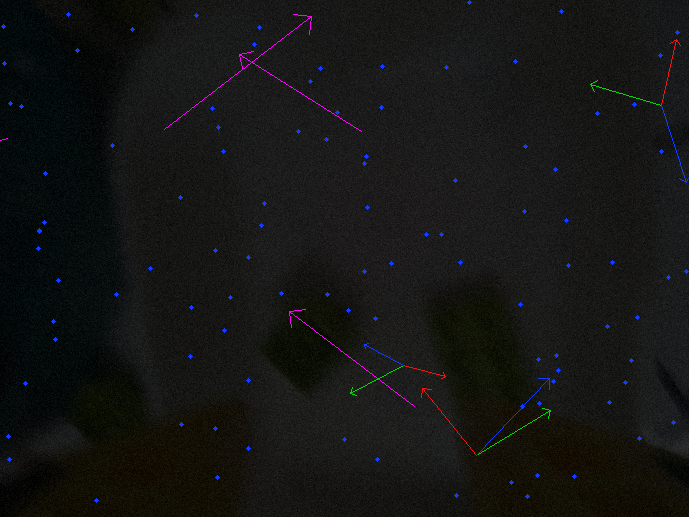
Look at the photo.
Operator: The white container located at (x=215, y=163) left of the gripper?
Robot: yes
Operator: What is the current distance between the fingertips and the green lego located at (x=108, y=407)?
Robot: Estimated at 19.7 centimeters.
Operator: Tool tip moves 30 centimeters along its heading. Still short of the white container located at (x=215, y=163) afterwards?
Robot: no
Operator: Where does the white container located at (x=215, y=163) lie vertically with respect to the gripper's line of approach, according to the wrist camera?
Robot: 2.4 centimeters up.
